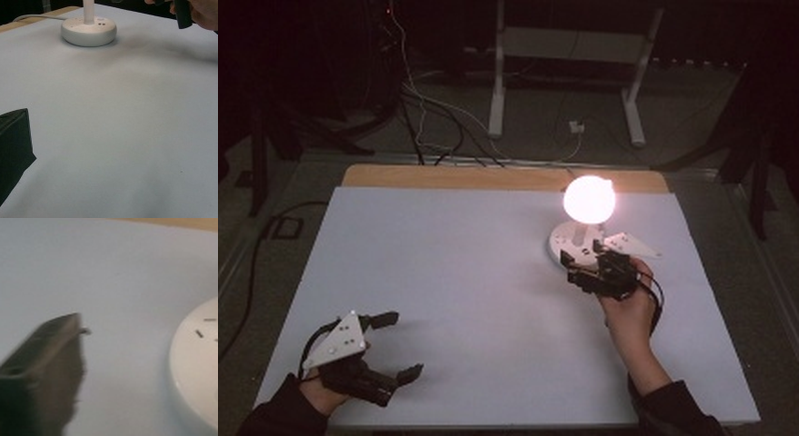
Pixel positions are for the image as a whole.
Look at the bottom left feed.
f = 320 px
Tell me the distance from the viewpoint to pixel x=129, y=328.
roughly 25 cm
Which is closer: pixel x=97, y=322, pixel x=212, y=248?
pixel x=97, y=322
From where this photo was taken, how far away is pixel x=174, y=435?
roughly 18 cm
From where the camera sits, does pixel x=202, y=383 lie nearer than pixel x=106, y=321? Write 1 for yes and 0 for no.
1
